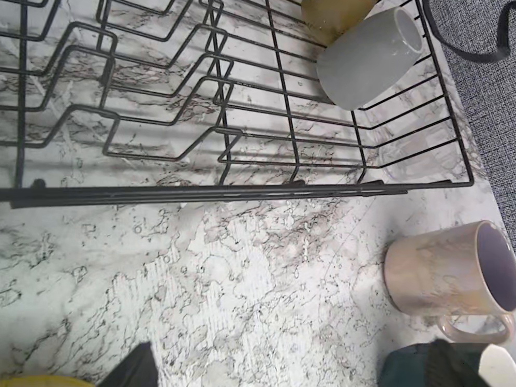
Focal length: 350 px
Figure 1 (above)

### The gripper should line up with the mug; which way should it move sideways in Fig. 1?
Right

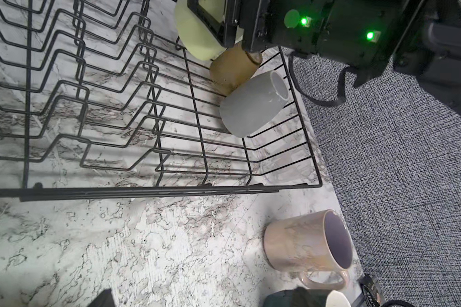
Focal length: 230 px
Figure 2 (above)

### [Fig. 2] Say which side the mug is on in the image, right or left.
Right

